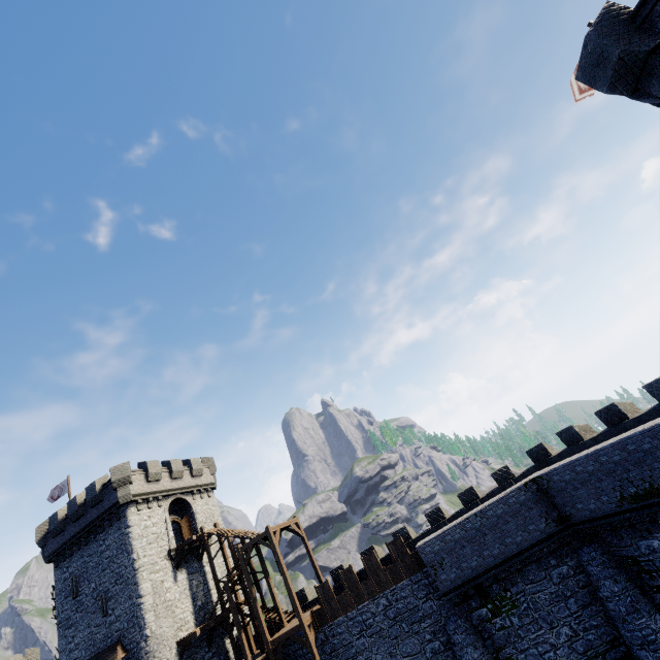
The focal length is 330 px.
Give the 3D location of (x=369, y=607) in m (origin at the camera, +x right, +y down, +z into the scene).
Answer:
(2.51, 17.55, 20.84)

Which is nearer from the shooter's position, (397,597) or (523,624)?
(523,624)

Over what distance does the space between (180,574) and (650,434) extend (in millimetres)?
32940

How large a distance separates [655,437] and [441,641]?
1599 cm

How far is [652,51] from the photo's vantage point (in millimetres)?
8812

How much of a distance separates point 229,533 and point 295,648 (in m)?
9.25

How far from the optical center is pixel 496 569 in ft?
60.5

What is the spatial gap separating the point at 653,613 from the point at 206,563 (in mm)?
30700

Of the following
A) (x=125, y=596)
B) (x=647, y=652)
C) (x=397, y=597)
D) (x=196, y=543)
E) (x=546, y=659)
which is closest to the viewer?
(x=647, y=652)

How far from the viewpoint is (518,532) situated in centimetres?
1842

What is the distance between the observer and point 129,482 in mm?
27719

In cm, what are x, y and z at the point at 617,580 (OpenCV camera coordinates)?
(1380, 1201, 1585)

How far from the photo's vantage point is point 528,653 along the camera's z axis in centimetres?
1722

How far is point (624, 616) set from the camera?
50.0 ft

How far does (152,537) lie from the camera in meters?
27.2

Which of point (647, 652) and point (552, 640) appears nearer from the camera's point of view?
point (647, 652)

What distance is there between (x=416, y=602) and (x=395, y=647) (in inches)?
110

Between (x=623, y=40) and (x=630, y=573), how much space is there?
21994 mm

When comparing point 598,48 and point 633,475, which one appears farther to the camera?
point 633,475

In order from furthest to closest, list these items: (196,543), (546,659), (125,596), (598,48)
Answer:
(196,543)
(125,596)
(546,659)
(598,48)

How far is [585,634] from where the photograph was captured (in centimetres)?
1655

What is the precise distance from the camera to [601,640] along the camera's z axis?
16.2m

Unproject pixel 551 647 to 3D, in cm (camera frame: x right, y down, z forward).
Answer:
(1135, 1628, 1694)
